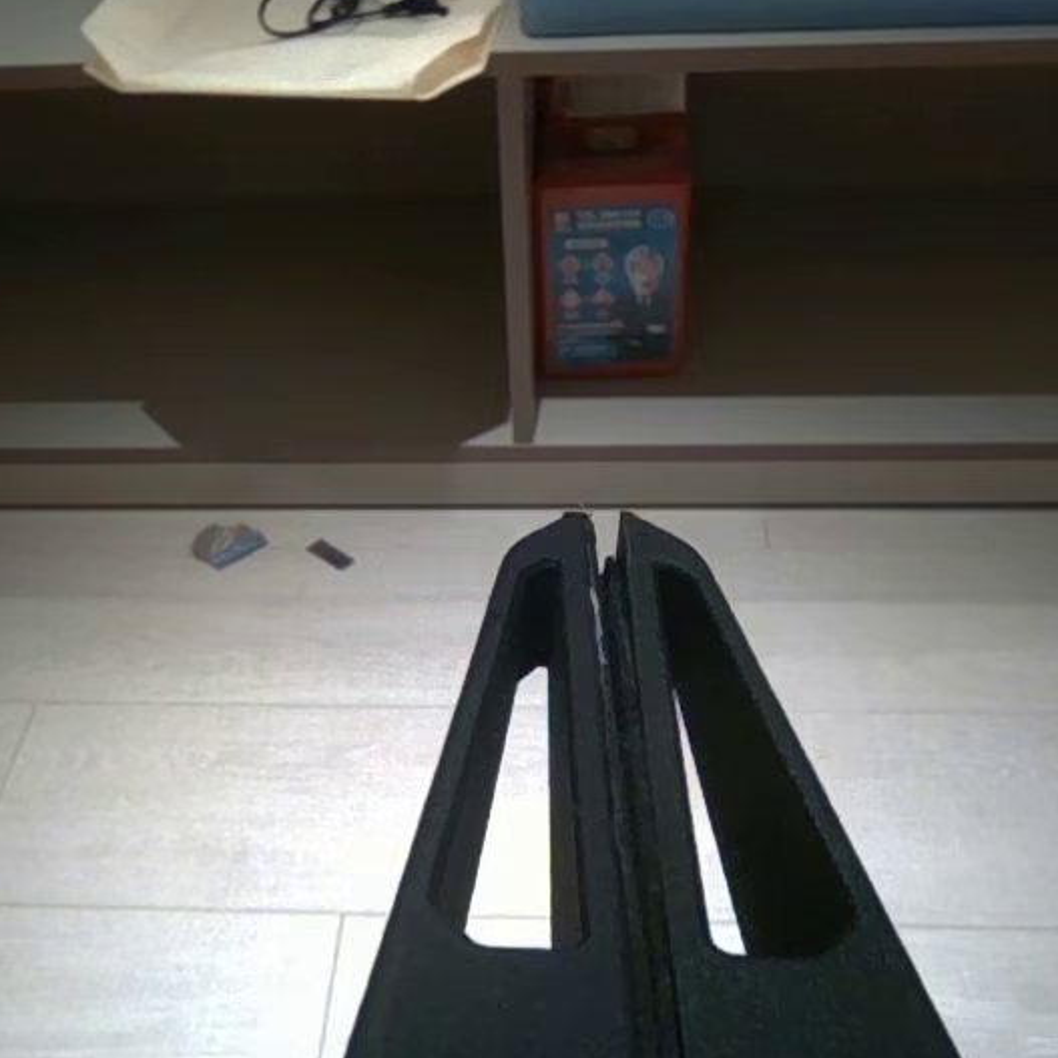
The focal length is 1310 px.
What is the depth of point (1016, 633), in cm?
108.1
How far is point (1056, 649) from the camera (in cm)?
106.8
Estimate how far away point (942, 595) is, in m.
1.121
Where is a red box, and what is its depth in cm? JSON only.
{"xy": [611, 161], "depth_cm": 115.7}
